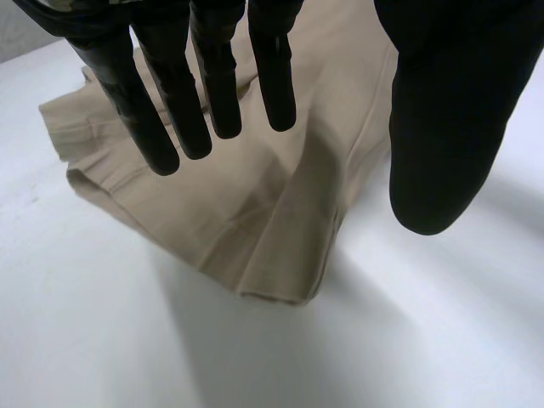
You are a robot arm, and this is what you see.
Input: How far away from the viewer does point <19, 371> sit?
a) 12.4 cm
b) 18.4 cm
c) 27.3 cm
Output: b) 18.4 cm
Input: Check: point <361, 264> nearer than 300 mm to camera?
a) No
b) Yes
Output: b) Yes
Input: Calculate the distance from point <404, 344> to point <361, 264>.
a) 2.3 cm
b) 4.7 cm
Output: b) 4.7 cm
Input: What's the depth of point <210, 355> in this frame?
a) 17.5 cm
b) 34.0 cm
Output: a) 17.5 cm
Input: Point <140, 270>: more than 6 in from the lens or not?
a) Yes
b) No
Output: a) Yes
